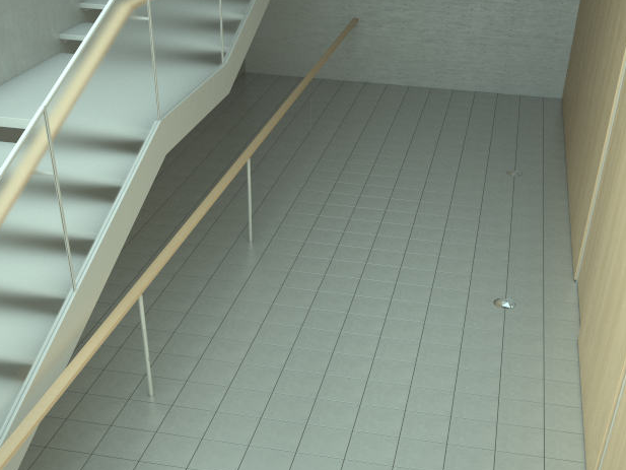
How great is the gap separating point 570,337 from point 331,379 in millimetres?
2064

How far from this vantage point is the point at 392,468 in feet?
17.6

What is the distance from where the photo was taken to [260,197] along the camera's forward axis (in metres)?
9.52

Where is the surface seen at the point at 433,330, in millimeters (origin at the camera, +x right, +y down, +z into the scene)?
(982, 767, 7023)

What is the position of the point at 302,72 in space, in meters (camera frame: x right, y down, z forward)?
(-0.14, -2.32, 13.84)

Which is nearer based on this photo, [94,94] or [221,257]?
[94,94]

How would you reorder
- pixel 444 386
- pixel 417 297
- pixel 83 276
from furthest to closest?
pixel 417 297 → pixel 444 386 → pixel 83 276

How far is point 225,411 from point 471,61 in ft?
28.4

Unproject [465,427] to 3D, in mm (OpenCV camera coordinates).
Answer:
(1050, 1305, 5802)

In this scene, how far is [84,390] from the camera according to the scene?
6.14 m

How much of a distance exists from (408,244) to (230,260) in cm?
173

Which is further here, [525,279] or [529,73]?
[529,73]

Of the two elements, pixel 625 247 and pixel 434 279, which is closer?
pixel 625 247

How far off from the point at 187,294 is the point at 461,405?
105 inches

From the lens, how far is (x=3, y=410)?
4.34 m

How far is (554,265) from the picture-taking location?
26.8 ft

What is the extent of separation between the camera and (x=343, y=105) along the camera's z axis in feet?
41.4

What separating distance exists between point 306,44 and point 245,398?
27.9 ft

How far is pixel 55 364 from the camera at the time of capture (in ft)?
15.9

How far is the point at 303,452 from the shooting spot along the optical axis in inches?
217

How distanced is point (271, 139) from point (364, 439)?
20.2 ft

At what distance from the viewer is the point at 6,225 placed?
434 centimetres

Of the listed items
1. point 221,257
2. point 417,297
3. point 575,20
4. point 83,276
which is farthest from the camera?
point 575,20
